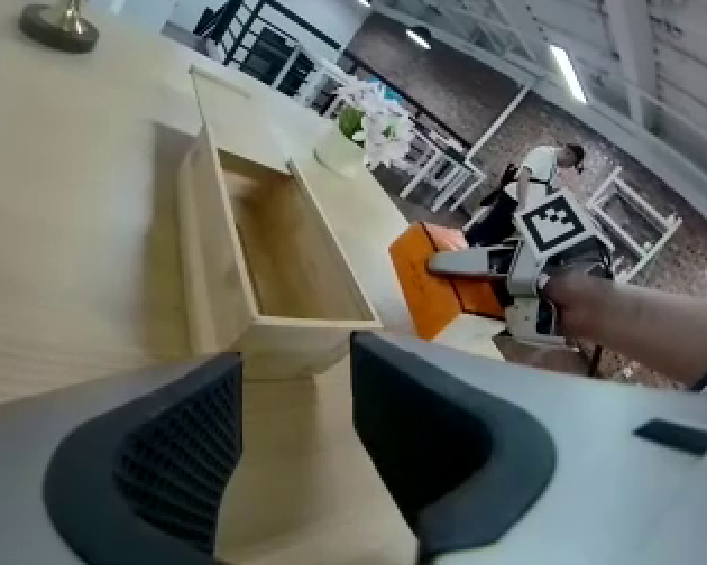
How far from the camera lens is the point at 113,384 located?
0.226ft

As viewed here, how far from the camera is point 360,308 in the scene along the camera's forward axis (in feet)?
0.91

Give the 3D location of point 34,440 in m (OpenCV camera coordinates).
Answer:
(-0.053, 0.032, 0.045)

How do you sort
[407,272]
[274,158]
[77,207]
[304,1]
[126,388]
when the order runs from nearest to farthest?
1. [126,388]
2. [77,207]
3. [274,158]
4. [407,272]
5. [304,1]

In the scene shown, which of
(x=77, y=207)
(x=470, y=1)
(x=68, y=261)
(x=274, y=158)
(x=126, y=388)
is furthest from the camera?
(x=470, y=1)

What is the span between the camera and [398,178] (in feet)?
13.49

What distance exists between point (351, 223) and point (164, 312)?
38.9cm

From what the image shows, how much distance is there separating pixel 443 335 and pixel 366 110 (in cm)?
43.9

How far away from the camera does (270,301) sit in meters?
0.32

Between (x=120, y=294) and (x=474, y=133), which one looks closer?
(x=120, y=294)

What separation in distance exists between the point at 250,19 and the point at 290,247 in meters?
3.58

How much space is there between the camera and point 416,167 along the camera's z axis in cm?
404.8

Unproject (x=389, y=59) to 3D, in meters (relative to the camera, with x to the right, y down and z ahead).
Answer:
(0.717, -3.583, 4.767)

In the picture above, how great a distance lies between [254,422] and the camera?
236mm

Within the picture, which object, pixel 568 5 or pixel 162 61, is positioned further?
pixel 568 5

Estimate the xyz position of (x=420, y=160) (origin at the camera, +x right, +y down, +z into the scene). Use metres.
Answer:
(0.873, -1.474, 4.027)

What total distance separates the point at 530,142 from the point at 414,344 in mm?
5185

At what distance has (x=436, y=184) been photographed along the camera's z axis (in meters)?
4.34

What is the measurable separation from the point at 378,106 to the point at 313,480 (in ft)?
2.04

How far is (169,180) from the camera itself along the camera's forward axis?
319 mm

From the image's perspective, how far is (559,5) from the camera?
2563 mm

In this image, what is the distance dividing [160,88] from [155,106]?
0.07 m

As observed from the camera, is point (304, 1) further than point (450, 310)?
Yes
